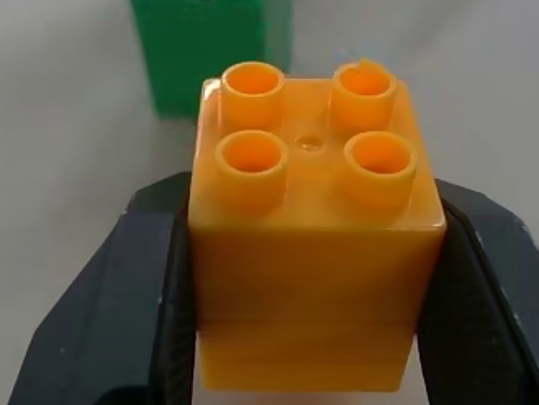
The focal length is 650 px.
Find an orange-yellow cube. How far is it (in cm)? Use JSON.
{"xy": [318, 217], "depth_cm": 7.9}
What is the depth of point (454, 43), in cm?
18.7
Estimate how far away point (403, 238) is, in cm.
7.8
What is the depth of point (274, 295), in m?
0.085
